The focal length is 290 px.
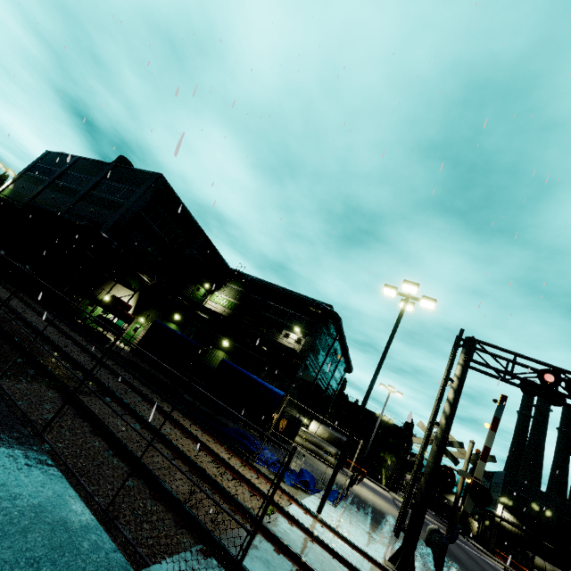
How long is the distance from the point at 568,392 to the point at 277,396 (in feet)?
36.2

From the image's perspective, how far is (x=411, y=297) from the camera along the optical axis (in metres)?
13.8

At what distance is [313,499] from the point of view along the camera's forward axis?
12.1 meters

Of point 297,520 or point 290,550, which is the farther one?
point 297,520

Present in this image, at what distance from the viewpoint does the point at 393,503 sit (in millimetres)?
33375

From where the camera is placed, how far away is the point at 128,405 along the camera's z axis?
866 centimetres

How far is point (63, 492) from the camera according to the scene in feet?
13.7

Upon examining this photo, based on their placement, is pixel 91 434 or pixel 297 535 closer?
pixel 91 434

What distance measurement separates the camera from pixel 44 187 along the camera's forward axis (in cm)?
3316

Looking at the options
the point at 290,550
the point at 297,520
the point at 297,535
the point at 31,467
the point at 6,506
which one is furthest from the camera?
the point at 297,520

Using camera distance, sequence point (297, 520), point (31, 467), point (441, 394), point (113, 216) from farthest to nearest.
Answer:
point (113, 216), point (441, 394), point (297, 520), point (31, 467)

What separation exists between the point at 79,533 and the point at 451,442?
40.1 feet

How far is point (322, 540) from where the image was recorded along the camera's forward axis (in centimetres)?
756

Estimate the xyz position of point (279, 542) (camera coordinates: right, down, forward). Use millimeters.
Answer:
(-123, 5433, 6047)

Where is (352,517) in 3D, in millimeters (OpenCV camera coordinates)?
(3100, 10697, 13141)

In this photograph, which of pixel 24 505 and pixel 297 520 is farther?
pixel 297 520

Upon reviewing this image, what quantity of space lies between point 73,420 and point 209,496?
161 inches

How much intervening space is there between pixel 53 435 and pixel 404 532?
35.5 ft

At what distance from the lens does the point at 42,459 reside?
4.61 meters

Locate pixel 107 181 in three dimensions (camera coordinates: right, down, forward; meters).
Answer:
(-18.85, -11.01, 30.23)

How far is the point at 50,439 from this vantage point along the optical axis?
5.14m

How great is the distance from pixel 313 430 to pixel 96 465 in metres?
38.5

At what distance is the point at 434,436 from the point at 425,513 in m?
2.68
